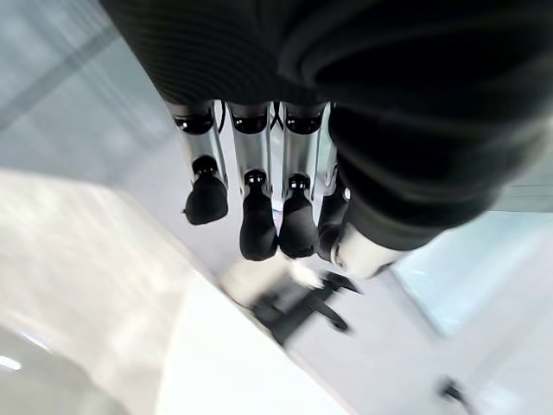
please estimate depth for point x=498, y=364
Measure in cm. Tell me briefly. The range from the camera to point x=498, y=364 is 77.5 centimetres.
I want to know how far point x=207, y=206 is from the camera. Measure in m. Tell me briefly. Point x=207, y=206 appears at a camera distance of 0.122 metres.
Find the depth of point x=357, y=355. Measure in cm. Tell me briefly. Point x=357, y=355 lies at roughly 64.1 centimetres from the camera.
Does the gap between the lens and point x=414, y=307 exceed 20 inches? yes
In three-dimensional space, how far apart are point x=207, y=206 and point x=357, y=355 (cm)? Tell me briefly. distance from point x=207, y=206 to point x=357, y=355 is roughly 64.5 centimetres
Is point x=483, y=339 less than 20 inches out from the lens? no
